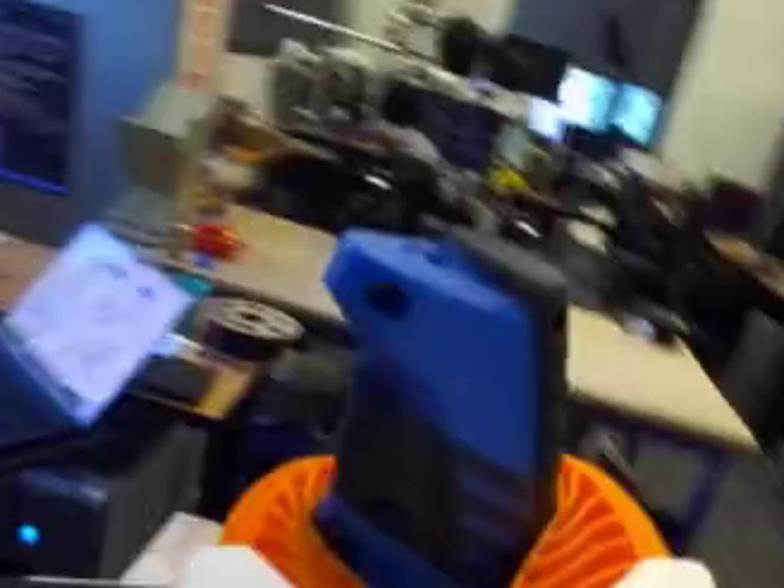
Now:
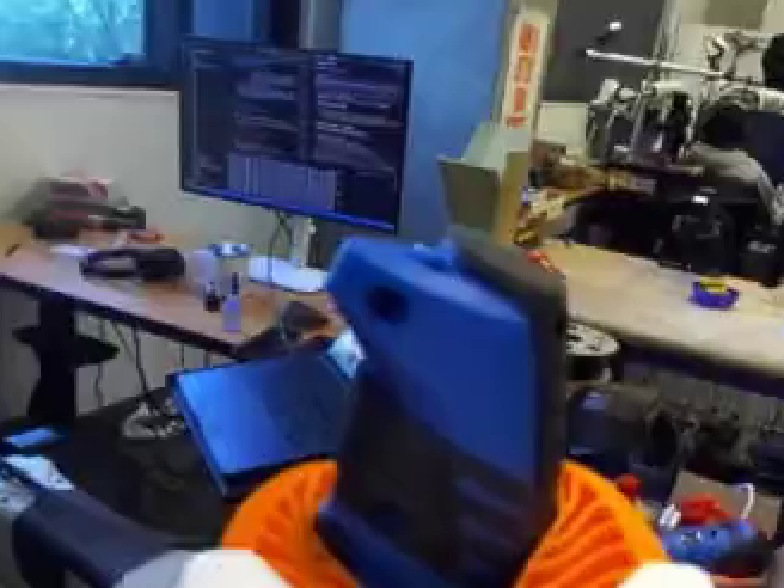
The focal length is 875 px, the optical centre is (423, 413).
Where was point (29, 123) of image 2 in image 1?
out of view
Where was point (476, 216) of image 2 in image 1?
[156, 181]
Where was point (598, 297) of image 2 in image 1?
[285, 273]
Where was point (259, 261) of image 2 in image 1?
out of view
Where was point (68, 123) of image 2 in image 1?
out of view
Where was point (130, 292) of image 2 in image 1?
out of view
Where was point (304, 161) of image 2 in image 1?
out of view
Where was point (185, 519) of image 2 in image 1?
out of view
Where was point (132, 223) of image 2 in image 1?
out of view
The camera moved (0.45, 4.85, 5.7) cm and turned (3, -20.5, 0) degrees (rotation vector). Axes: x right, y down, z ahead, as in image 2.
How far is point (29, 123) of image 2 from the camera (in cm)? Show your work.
In image 1: out of view, so can't triangulate
Depth by eye ≈ 243.4 cm
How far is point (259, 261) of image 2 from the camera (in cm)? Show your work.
In image 1: out of view, so can't triangulate
Depth by eye ≈ 218.4 cm
